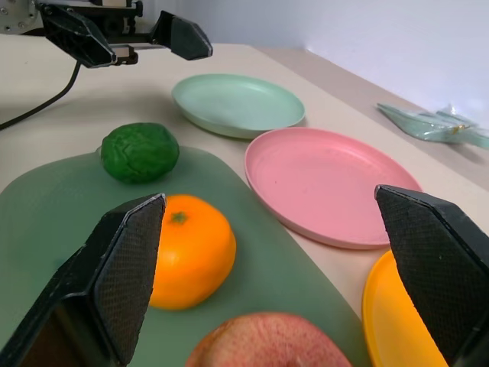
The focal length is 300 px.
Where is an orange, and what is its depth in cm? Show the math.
Location: (197, 241)
Edges: (188, 307), (204, 201)
Span in pixels = √((204 - 188)² + (307 - 201)²) = 107 px
Physical span ≈ 7.0 cm
Distance = focal length × physical span / span in pixels = 300 × 7.0 / 107 = 19.6 cm
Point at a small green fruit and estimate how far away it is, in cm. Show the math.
Location: (140, 152)
Edges: (101, 153), (179, 153)
Span in pixels = 179 - 101 = 78 px
Physical span ≈ 6.9 cm
Distance = focal length × physical span / span in pixels = 300 × 6.9 / 78 = 26.5 cm
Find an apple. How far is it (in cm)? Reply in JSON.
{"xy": [263, 339], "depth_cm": 12.8}
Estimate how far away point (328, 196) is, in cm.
33.0
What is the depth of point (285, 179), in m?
0.343
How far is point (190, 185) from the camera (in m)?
0.306
